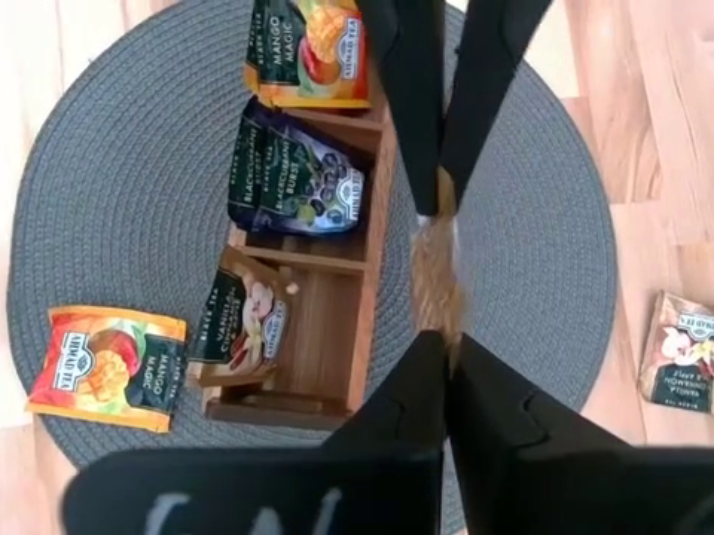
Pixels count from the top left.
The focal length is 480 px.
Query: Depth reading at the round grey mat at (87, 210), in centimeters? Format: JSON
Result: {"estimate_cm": 29.6}
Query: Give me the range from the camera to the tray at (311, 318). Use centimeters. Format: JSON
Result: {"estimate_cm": 28.9}
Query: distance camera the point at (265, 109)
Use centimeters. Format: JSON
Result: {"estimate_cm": 24.9}
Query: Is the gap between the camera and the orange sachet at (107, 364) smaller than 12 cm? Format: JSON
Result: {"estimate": false}
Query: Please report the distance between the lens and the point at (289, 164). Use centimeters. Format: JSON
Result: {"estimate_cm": 25.5}
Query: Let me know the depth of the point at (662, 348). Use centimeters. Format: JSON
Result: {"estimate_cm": 30.3}
